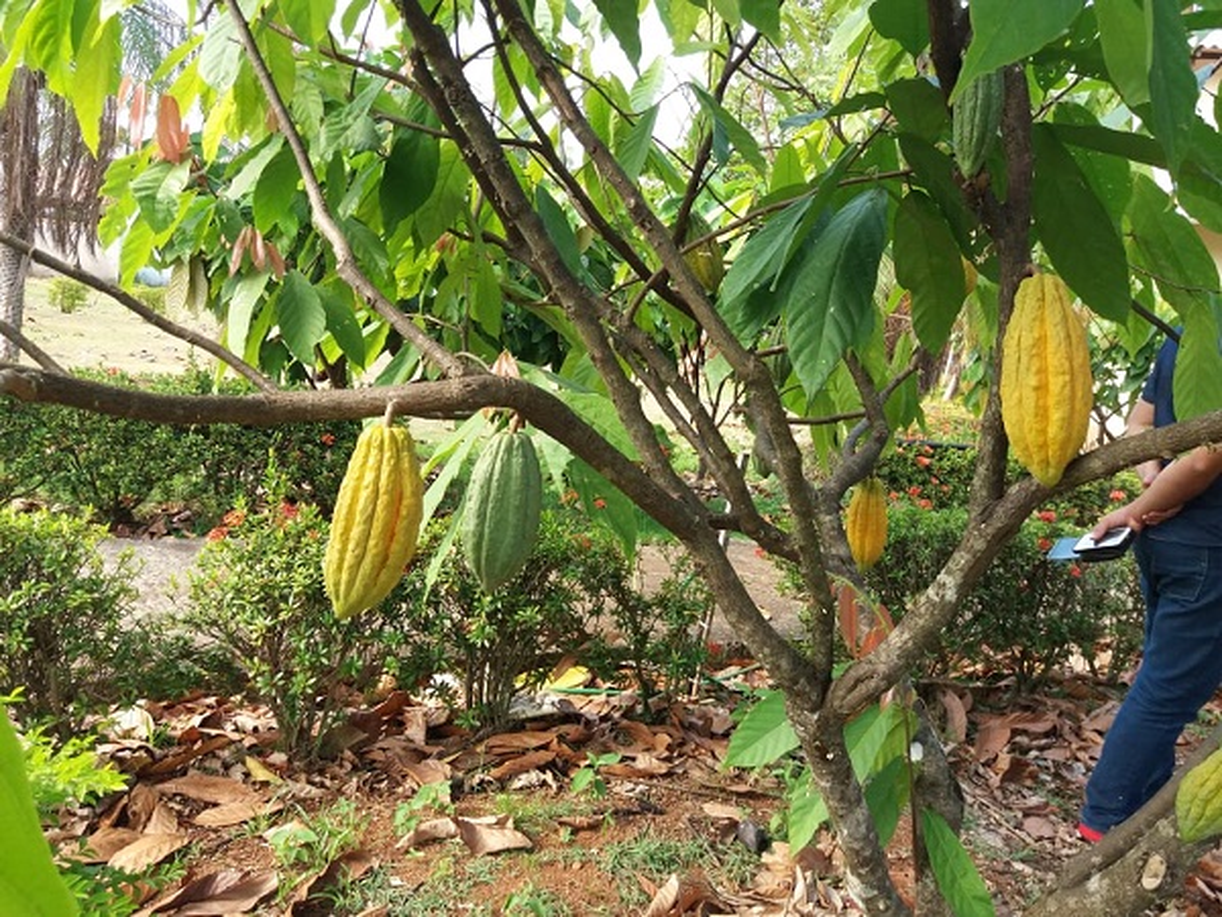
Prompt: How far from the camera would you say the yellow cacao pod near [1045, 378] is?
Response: Approximately 1.3 metres.

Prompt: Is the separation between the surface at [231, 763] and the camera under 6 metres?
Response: Yes.

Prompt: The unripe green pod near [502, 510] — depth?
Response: Approximately 1.3 metres.

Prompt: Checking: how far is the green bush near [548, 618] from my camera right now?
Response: Approximately 3.0 metres.

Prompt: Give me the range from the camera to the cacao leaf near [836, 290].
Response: Approximately 1.4 metres.

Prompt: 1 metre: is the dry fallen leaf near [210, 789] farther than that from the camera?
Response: Yes.

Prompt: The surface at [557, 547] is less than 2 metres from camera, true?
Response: No.

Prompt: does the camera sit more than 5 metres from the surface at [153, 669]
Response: No.

